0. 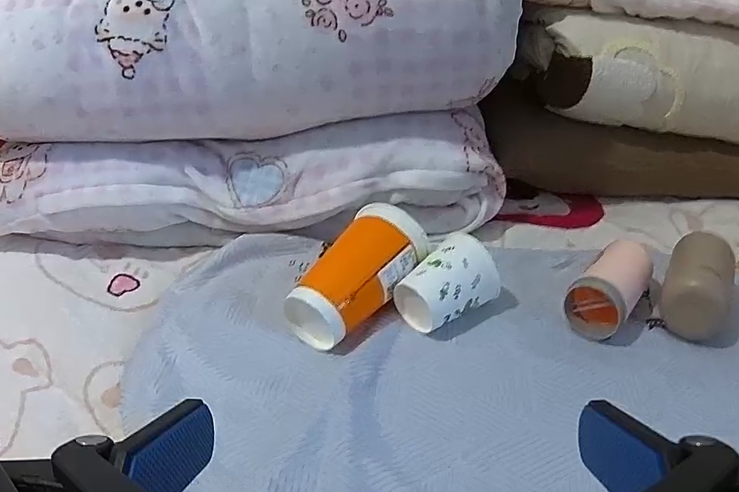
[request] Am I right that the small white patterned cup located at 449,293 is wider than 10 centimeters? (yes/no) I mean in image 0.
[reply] No
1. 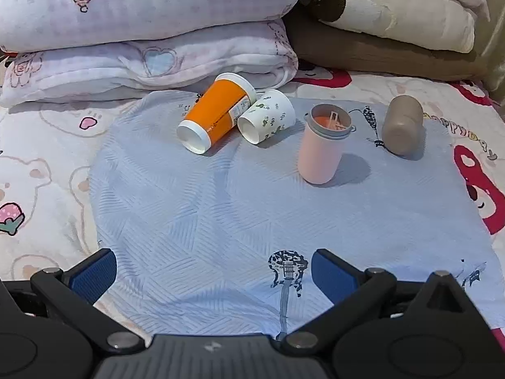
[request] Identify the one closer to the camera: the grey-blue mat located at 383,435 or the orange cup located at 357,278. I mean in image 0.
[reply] The grey-blue mat sits closer.
